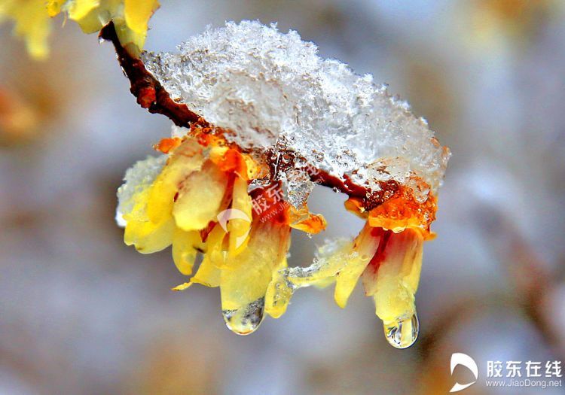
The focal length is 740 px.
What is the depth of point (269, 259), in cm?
10.2
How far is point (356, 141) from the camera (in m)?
0.099
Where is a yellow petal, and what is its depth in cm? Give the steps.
Pixel: (251, 278)
Opposite edges: (230, 329), (273, 225)
Size in pixels = √((273 - 230)² + (329 - 225)²) = 113 px
Actual size ≈ 1.5 cm
Depth = focal length · actual size / size in pixels = 740 · 1.5 / 113 = 9.8 cm
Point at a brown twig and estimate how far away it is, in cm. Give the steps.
Pixel: (187, 116)
Opposite edges: (99, 35), (377, 205)
Size in pixels = √((377 - 99)² + (205 - 35)²) = 326 px
Actual size ≈ 4.2 cm
Depth = focal length · actual size / size in pixels = 740 · 4.2 / 326 = 9.5 cm
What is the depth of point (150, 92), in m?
0.093
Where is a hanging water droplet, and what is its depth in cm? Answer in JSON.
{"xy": [245, 317], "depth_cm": 9.9}
